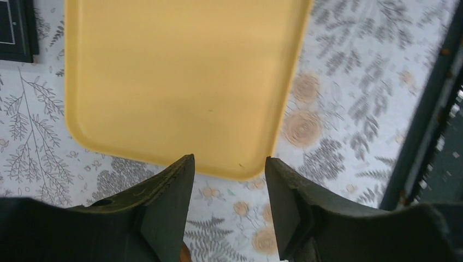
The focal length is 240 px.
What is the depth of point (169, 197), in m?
0.09
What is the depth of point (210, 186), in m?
0.27
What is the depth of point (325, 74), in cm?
23.2
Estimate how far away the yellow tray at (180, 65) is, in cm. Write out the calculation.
True size ≈ 22.8 cm
Edges: (65, 90), (289, 90)
Apparent size = 289 − 65 = 224 px
Depth = focal length × true size ÷ apparent size = 240 × 22.8 ÷ 224 = 24.4 cm
